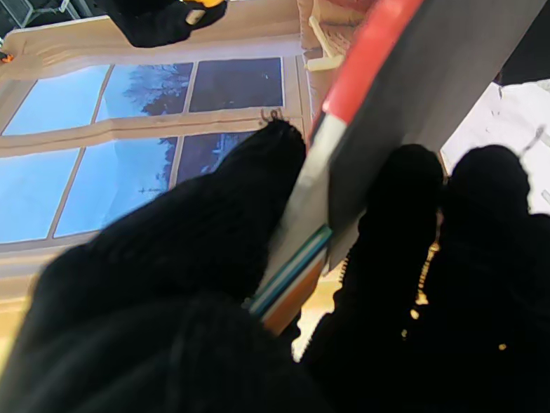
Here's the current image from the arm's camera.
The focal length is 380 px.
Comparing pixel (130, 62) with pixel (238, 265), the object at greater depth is pixel (130, 62).
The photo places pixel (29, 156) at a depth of 0.847 m.
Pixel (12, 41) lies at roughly 1.122 m from the camera.
